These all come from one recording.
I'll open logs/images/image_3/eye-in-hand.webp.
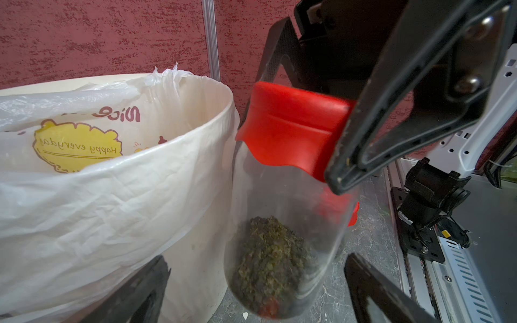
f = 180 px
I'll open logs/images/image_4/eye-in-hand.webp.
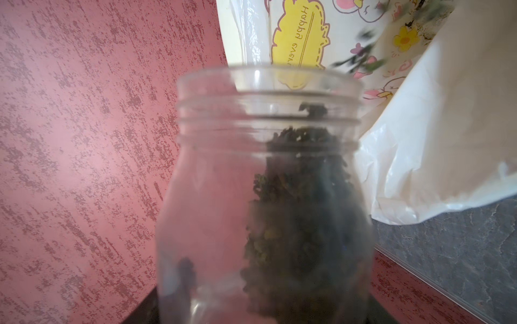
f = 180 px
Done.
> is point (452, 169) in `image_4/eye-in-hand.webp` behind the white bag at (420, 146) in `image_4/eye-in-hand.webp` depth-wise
Nope
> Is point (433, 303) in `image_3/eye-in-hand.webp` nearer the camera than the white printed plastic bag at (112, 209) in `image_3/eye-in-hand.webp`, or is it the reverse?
The white printed plastic bag at (112, 209) in `image_3/eye-in-hand.webp`
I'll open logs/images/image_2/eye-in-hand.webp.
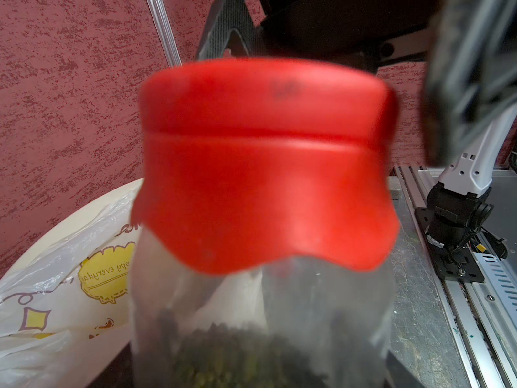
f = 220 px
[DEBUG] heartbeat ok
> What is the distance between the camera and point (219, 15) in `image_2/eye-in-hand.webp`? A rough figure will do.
~103 millimeters
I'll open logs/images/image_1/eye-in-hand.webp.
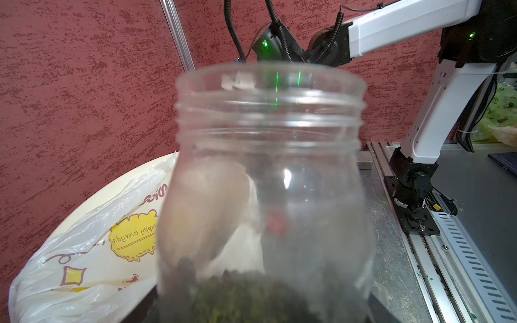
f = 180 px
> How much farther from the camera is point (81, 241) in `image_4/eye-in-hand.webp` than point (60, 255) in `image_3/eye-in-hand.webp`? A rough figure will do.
288 millimeters
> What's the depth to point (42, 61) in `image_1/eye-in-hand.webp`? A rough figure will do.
~376 millimeters
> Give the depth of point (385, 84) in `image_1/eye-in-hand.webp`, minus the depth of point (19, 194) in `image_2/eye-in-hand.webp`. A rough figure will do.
266 millimeters
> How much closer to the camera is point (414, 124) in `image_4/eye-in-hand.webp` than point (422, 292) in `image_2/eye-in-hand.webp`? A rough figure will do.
323 millimeters
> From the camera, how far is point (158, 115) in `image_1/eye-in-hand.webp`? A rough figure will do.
~657 millimeters
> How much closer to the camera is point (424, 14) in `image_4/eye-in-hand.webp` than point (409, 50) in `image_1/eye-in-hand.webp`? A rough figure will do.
363 millimeters
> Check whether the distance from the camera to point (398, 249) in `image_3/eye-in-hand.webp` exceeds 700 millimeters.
Nope
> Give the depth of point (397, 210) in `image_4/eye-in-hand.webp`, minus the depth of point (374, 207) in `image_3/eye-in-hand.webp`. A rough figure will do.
-367 millimeters
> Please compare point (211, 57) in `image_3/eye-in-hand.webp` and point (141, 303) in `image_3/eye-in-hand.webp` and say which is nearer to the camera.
Point (141, 303) in `image_3/eye-in-hand.webp`
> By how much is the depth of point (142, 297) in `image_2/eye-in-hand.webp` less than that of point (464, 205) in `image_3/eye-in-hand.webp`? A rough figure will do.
424 millimeters
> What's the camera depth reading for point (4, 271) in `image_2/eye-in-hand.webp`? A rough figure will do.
~379 millimeters
